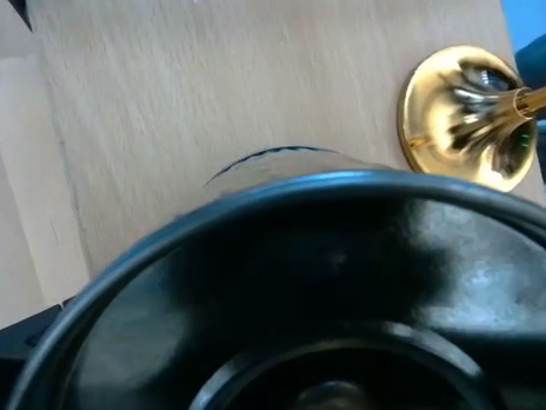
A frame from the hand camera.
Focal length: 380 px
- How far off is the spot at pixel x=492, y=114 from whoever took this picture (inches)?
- 5.8 inches
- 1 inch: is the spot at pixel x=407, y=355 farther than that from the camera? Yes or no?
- Yes
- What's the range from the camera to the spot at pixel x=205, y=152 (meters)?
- 0.140 meters
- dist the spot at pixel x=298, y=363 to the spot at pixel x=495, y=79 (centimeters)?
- 15.3 centimeters
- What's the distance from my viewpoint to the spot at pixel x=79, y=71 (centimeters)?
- 13.1 centimeters
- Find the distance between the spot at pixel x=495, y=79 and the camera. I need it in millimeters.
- 161 millimeters
